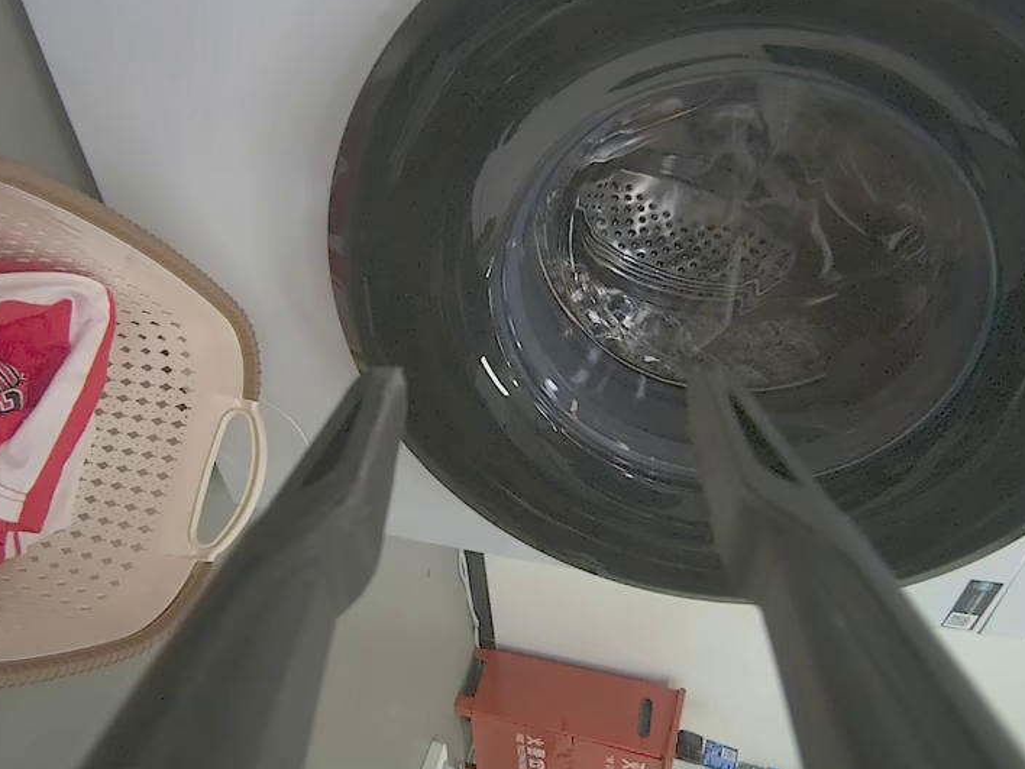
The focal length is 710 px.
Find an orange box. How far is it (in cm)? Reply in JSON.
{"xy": [574, 723], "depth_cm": 133.1}
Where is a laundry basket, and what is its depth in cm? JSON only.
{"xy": [65, 611], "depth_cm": 41.5}
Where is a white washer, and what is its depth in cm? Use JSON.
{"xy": [219, 3], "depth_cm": 41.9}
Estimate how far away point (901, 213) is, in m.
0.409
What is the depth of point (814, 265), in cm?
46.0
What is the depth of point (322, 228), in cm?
48.8
